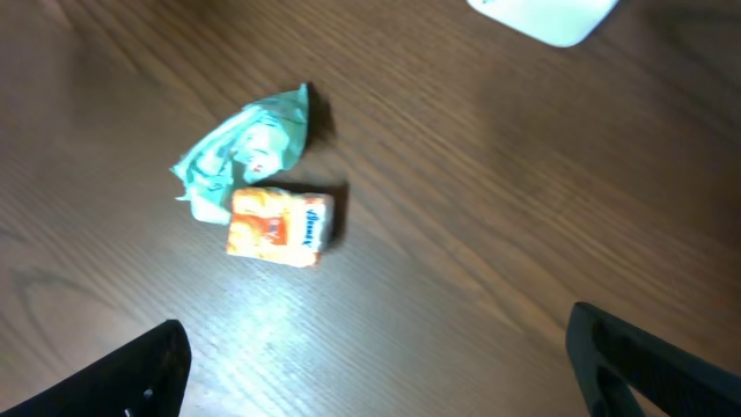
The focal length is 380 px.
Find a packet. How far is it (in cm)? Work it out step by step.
Location: (281, 220)
Endpoints: (232, 220), (329, 233)
Span in the image = sqrt((329 - 232)**2 + (233 - 220)**2) = 98 px
True span ~ 7.3 cm
Depth = focal length * true span / span in the image = 380 * 7.3 / 98 = 28.3 cm
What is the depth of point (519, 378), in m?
0.28
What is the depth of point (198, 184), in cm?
27.0
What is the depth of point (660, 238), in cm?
26.8
